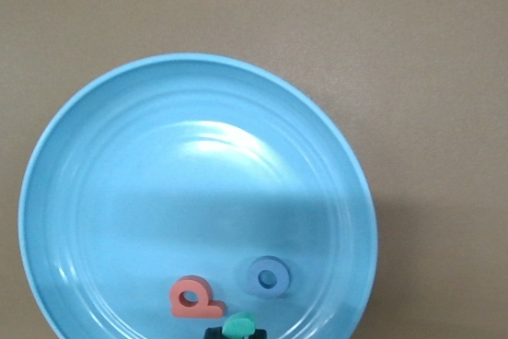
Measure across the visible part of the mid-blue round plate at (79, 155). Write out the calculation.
True size ~ 19.5 cm
Edges: (18, 225), (374, 213)
Size in pixels = sqrt((374 - 18)**2 + (225 - 213)**2) = 356 px
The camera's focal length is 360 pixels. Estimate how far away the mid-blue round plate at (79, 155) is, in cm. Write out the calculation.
Distance = focal length * true size / size in pixels = 360 * 19.5 / 356 = 19.7 cm
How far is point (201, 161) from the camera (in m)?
0.206
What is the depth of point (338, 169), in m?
0.187
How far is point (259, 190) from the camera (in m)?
0.205
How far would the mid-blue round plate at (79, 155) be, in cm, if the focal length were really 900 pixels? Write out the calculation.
Distance = focal length * true size / size in pixels = 900 * 19.5 / 356 = 49.3 cm
